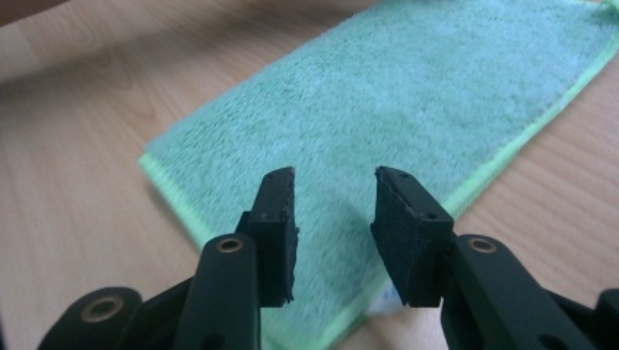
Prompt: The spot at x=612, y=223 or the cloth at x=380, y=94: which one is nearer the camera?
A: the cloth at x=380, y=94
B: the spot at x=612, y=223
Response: B

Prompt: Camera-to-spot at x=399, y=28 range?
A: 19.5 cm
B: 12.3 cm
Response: A

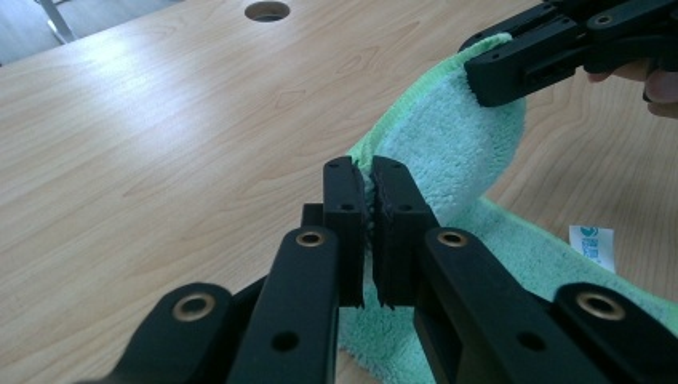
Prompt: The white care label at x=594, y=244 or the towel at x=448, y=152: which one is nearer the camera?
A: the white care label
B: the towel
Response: B

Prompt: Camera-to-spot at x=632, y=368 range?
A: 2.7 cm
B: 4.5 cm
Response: B

